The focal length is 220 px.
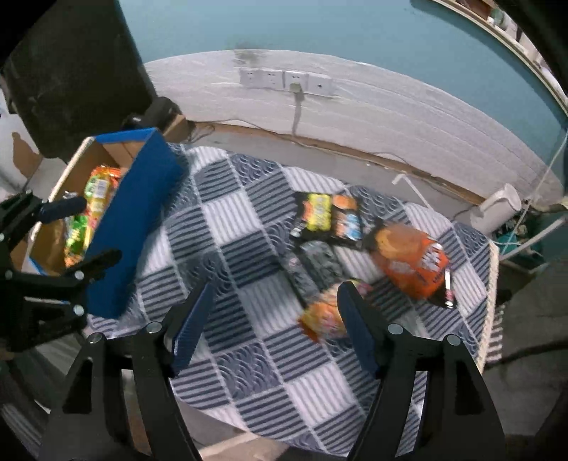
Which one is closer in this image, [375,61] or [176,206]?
[176,206]

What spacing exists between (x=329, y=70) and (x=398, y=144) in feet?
1.249

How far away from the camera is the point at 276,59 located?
0.562 m

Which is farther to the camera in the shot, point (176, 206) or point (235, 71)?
point (235, 71)

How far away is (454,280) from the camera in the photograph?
26.2 cm

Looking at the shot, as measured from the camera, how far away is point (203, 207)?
0.336 m

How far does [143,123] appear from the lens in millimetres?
747

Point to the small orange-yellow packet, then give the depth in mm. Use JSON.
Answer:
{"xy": [321, 316], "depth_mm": 216}

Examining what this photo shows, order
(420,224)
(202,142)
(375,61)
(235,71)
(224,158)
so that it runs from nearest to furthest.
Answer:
(420,224)
(224,158)
(375,61)
(235,71)
(202,142)

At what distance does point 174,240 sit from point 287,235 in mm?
172

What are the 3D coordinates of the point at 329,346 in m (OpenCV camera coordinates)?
(0.074, 0.158, 0.259)

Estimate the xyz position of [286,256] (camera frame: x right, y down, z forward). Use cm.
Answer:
(1.5, 3.6, 29.3)

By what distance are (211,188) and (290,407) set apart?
35.0 cm

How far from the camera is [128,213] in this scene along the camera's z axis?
27.2 cm

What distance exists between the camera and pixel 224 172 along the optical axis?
36.0 cm

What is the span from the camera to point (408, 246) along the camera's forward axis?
0.763 ft

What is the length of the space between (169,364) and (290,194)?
306mm

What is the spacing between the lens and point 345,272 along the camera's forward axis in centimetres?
27.7
